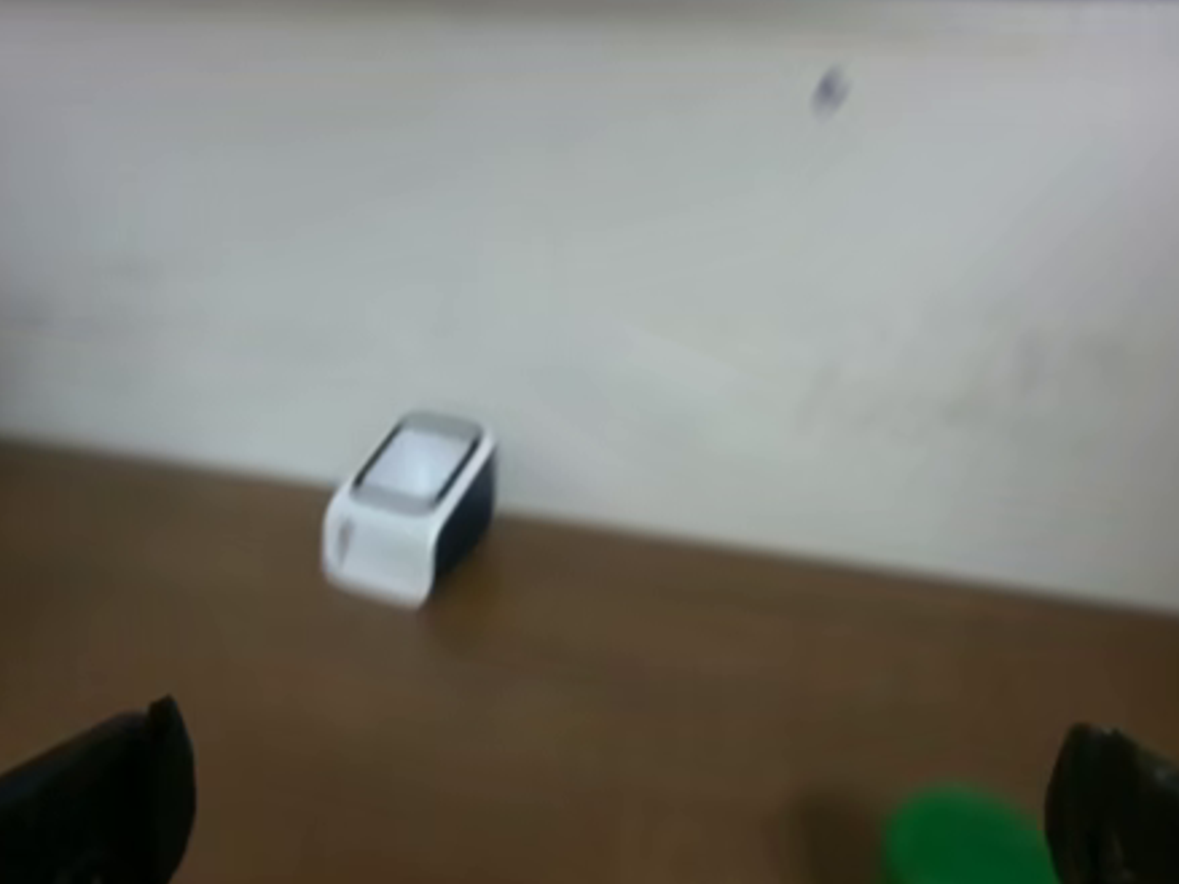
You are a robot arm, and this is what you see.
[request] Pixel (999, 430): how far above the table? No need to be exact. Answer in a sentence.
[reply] Its height is 126 mm.
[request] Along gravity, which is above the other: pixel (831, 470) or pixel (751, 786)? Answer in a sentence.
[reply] It's pixel (831, 470).
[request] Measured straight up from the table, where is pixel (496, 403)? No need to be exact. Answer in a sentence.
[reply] Its height is 98 mm.
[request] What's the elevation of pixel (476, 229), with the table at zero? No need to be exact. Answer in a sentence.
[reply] Its height is 233 mm.
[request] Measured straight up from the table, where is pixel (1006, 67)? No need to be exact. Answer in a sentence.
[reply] It's 357 mm up.
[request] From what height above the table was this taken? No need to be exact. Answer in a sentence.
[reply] The camera is at 373 mm.
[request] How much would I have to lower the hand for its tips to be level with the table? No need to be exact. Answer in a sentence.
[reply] The tips are 299 mm up.
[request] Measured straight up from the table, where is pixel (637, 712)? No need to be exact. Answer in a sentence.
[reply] Its height is 0 mm.
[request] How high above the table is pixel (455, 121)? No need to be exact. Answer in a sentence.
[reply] It's 306 mm up.
